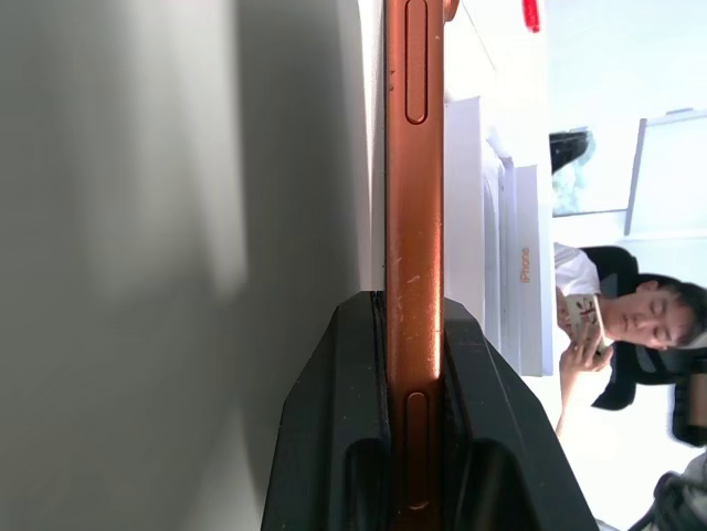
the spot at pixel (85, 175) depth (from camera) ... 2.8 in
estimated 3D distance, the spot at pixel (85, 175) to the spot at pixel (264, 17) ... 2.6 in
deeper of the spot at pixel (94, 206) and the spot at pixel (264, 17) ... The spot at pixel (264, 17)
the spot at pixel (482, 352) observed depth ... 2.8 in
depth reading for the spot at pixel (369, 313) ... 3.3 in
